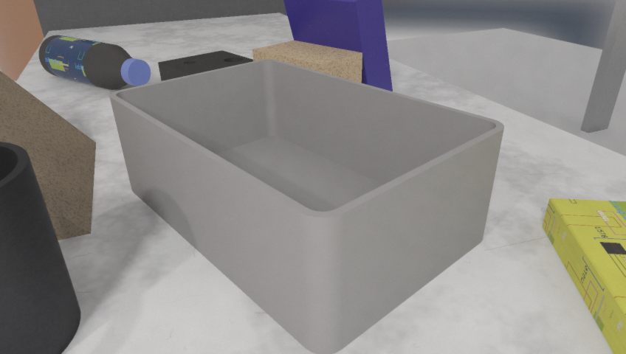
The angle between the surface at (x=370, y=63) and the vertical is 0 deg.
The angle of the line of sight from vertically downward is 62 deg.
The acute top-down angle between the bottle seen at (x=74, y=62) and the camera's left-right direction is 34 deg.
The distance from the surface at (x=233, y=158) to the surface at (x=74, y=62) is 0.30 metres.
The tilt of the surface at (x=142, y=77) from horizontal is 90 deg.
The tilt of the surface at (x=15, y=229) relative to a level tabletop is 90 deg.
